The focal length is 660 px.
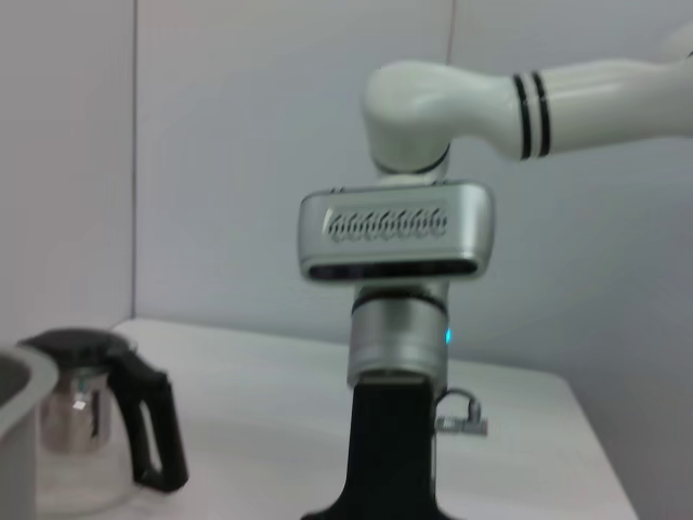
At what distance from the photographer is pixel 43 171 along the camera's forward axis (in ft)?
2.184

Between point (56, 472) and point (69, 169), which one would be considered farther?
point (69, 169)

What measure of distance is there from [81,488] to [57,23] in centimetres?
45.0

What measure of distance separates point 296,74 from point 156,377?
0.463 meters

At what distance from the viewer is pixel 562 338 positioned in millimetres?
848

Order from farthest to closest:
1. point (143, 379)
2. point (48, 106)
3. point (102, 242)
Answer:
point (102, 242), point (48, 106), point (143, 379)

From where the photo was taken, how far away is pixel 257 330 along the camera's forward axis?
2.926 ft

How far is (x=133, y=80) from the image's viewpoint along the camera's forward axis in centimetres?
82.1

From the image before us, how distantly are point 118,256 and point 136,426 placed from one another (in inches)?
15.88

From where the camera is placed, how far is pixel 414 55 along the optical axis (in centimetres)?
78.8

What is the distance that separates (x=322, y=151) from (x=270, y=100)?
8.8cm

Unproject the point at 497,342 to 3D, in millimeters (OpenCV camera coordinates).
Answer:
(205, 101, 857)

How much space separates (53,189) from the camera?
2.243ft

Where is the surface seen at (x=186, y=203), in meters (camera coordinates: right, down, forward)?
(-0.196, -0.079, 0.849)

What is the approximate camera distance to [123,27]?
2.595 feet

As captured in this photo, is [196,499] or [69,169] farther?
[69,169]

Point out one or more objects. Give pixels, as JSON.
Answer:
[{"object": "glass pot", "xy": [92, 434]}]

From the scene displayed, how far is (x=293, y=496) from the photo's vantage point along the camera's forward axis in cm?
52.3
